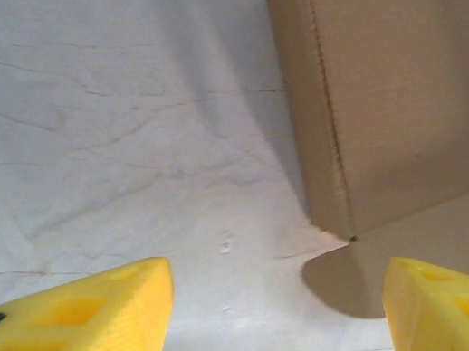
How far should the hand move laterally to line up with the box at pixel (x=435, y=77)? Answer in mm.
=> right 90
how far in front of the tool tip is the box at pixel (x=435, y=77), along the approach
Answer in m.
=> 0.128
